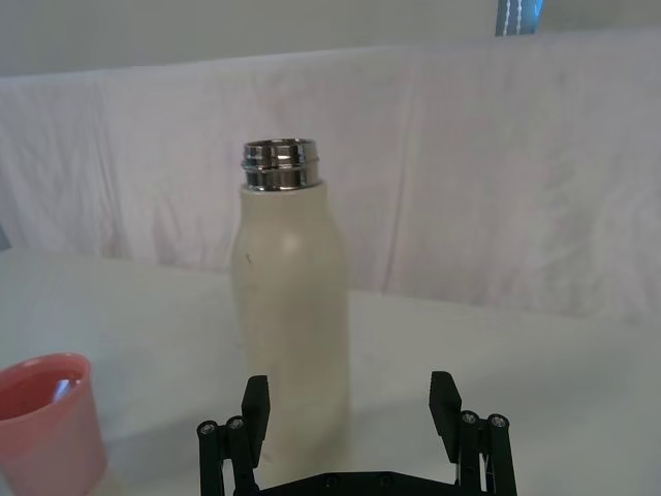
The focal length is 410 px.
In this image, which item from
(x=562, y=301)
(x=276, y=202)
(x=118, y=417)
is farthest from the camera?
(x=562, y=301)

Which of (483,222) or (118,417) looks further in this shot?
(483,222)

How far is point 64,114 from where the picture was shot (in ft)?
2.324

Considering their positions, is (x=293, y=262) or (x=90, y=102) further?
(x=90, y=102)

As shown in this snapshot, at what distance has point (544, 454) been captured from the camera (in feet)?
0.945

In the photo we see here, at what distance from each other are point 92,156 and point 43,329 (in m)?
0.358

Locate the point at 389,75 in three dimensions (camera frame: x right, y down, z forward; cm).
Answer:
(6.8, -21.9, 49.7)

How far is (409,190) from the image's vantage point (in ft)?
1.749

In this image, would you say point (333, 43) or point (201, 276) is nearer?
point (201, 276)

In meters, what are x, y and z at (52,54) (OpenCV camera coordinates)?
(-0.684, -0.486, 0.977)

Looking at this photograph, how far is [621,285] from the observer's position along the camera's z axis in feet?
1.603

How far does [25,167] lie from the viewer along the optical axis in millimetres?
781

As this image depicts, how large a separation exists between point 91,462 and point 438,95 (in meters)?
0.488

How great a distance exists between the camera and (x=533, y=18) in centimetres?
59.7

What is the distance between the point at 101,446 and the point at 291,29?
74.4 centimetres

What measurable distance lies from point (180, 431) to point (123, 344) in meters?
0.171

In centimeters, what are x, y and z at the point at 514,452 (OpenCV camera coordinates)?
(13.1, 14.3, 29.1)

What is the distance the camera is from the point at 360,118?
20.67 inches

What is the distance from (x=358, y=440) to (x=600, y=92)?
43.1cm

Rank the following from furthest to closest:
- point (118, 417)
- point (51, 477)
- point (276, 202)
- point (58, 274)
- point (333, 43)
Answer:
point (333, 43)
point (58, 274)
point (118, 417)
point (51, 477)
point (276, 202)

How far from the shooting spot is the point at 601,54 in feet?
1.379

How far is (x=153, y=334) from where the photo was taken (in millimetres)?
467

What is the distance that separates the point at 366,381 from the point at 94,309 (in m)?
0.379
